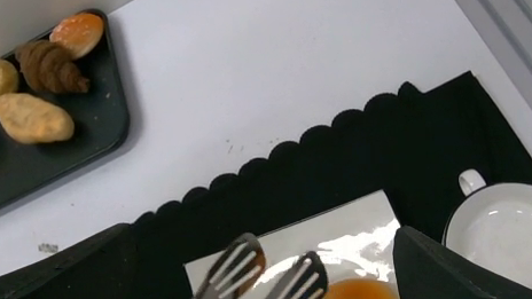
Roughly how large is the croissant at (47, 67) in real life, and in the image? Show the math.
True size ~ 7.9 cm
Edges: (29, 42), (65, 92)
Size in pixels = sqrt((65 - 29)**2 + (92 - 42)**2) = 62 px
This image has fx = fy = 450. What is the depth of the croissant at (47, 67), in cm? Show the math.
Depth = focal length * true size / size in pixels = 450 * 7.9 / 62 = 57.3 cm
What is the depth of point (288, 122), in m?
0.500
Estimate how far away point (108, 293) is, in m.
0.128
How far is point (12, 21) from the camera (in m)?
0.614
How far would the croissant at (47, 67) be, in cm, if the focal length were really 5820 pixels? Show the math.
Depth = focal length * true size / size in pixels = 5820 * 7.9 / 62 = 741.6 cm
